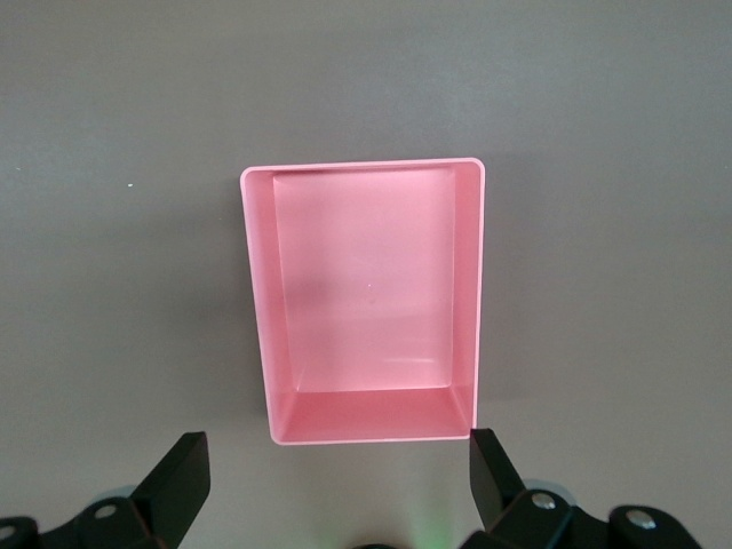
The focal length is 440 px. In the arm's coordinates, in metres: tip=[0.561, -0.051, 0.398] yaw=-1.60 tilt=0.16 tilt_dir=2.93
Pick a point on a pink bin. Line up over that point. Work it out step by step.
Pink bin: at (367, 248)
Spot straight below the gripper: (365, 236)
Gap right in the image ≈ 0.002 m
Gap up in the image ≈ -0.015 m
Image right, in the arm's axes = (cos(yaw), sin(yaw)) = (cos(-1.60), sin(-1.60)) = (-0.029, -1.000)
Image up, in the arm's axes = (-sin(yaw), cos(yaw)) = (1.000, -0.029)
Move = gap right * image right + gap up * image up = 0.002 * (-0.029, -1.000) + (-0.015) * (1.000, -0.029) = (-0.015, -0.002) m
Goal = tip + move = (0.561, -0.051) + (-0.015, -0.002) = (0.546, -0.053) m
Distance to move = sqrt((-0.015)^2 + (-0.002)^2) = 0.015 m
Lined up to begin with (within 0.02 m)? 0.015 < 0.02, so yes
